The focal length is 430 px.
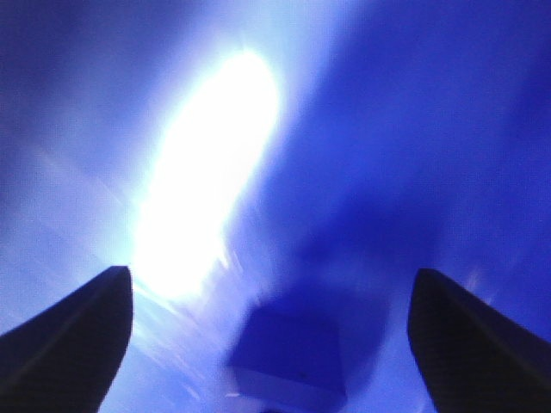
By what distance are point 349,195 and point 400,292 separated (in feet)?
0.16

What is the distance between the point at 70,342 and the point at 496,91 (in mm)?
130

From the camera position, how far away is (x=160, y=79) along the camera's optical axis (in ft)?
0.50

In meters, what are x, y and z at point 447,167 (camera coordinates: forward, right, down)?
(0.139, 0.056, -0.008)

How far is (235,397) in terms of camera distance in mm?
162

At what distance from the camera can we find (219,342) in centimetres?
23.4

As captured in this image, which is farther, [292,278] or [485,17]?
[292,278]

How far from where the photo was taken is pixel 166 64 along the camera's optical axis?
0.15 meters

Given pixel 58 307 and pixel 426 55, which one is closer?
pixel 58 307

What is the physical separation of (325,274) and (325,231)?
0.02 m

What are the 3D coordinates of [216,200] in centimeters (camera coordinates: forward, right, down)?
(15.9, -2.2, 0.3)

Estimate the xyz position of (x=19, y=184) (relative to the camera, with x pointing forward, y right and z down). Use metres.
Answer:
(0.189, -0.113, -0.004)

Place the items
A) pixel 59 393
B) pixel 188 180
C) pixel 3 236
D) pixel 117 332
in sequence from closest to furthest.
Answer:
pixel 59 393 < pixel 117 332 < pixel 188 180 < pixel 3 236

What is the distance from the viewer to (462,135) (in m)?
0.14

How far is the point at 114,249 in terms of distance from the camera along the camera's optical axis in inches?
7.53

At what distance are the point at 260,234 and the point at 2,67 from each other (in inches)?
5.10

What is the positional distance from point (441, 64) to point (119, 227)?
0.14 metres

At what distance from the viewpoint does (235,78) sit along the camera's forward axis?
14.1 centimetres

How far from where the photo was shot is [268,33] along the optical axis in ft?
0.44

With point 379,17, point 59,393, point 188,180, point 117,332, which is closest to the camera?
point 59,393

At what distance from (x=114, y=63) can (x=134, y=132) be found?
26 millimetres

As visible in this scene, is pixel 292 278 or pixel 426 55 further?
pixel 292 278

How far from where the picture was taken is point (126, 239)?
18.5 cm
